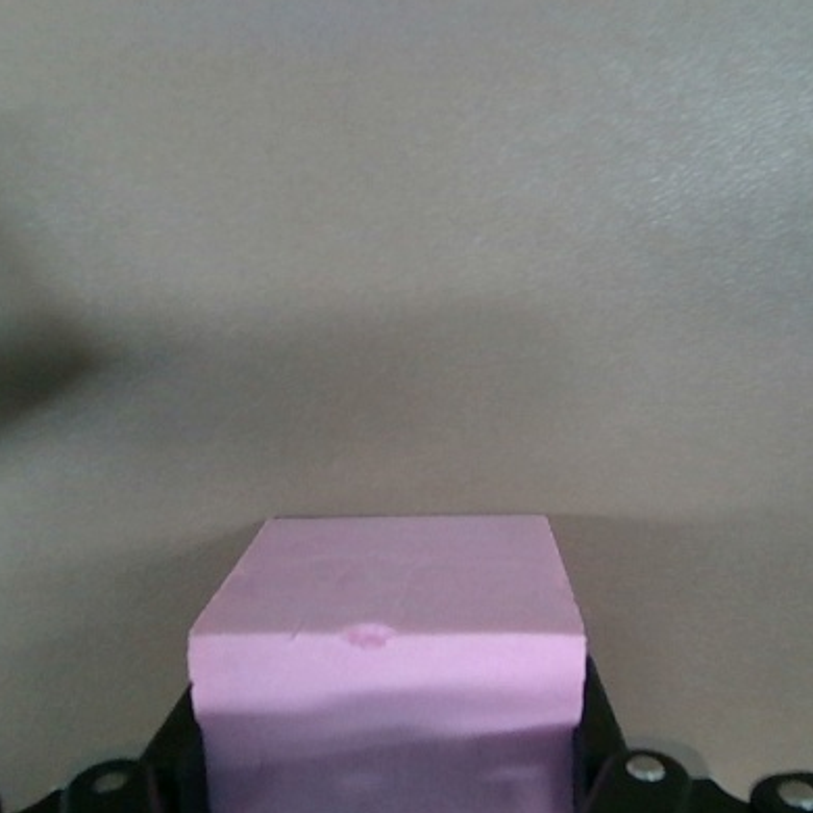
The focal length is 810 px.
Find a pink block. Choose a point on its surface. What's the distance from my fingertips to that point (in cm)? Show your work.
Where the fingertips would meet: pixel (399, 687), depth ≈ 16.4 cm
Pink block: pixel (386, 666), depth ≈ 12.5 cm
Ahead = object depth − fingertip depth = 12.5 − 16.4 = -3.9 cm
Right of the fingertips ≈ 0.1 cm
Down from the fingertips ≈ -1.7 cm
Straight-line distance = √(ahead² + right² + down²) = √((-3.9)² + 0.1² + (-1.7)²) = 4.3 cm
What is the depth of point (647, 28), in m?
0.163
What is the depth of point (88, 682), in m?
0.187
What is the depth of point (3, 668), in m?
0.187
